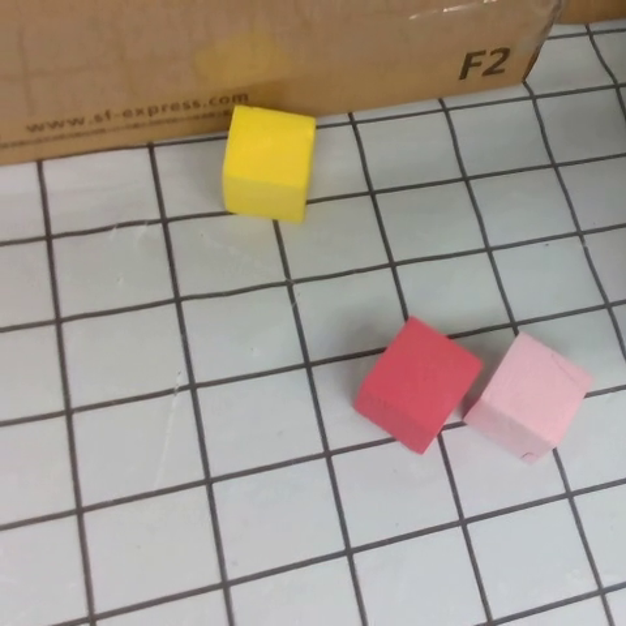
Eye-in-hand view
| the yellow cube at x=268, y=162 physical width | 0.036 m |
| the red cube at x=424, y=374 measured width | 0.035 m |
| real distance the red cube at x=424, y=374 to the yellow cube at x=268, y=162 | 0.114 m |
| camera depth of the yellow cube at x=268, y=162 | 0.336 m |
